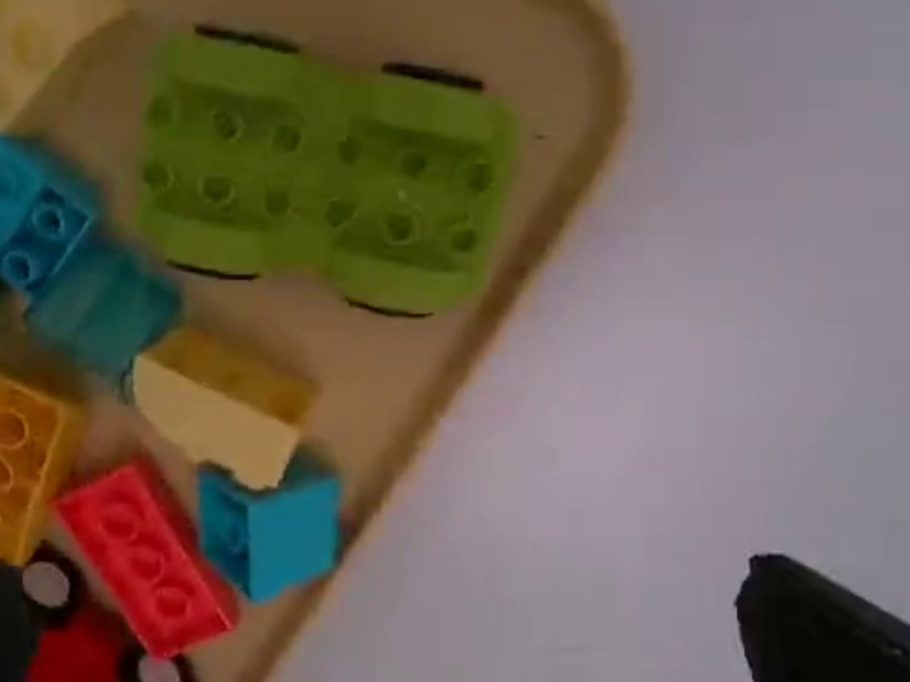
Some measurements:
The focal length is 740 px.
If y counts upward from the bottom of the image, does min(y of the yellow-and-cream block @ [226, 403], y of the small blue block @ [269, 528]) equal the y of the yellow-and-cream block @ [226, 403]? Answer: No.
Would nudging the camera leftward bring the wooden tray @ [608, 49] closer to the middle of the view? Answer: No.
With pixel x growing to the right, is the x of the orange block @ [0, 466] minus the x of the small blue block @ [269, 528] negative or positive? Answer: Negative.
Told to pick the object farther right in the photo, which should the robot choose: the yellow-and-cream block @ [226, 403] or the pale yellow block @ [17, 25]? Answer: The yellow-and-cream block.
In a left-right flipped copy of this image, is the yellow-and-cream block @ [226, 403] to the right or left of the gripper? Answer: Right.
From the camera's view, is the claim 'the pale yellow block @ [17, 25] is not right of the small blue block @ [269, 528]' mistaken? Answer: No.
